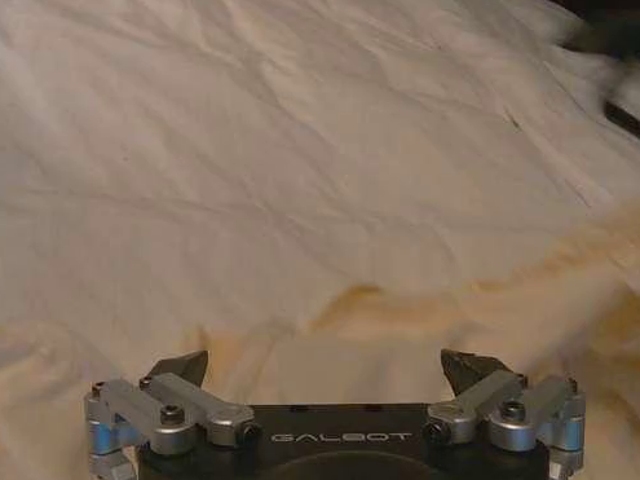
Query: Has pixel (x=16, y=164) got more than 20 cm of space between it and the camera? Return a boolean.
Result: true
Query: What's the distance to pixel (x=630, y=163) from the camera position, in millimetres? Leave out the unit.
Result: 911
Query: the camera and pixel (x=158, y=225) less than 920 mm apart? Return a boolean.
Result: true
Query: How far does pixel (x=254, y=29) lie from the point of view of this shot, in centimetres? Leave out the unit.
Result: 76
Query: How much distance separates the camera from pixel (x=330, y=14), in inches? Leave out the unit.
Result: 40
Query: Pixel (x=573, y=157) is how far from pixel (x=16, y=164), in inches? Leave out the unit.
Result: 34
